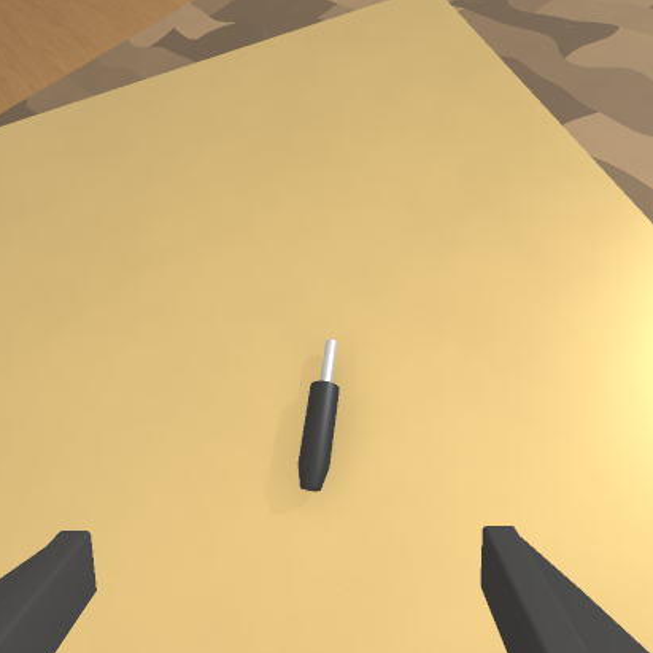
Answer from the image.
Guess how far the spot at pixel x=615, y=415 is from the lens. Approximately 15.8 cm
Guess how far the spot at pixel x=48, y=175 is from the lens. Approximately 27.1 cm
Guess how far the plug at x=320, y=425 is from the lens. Approximately 16.3 cm
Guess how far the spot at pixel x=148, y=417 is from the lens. Approximately 18.6 cm
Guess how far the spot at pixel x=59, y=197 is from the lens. Approximately 26.0 cm
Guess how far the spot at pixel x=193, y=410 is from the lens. Approximately 18.5 cm
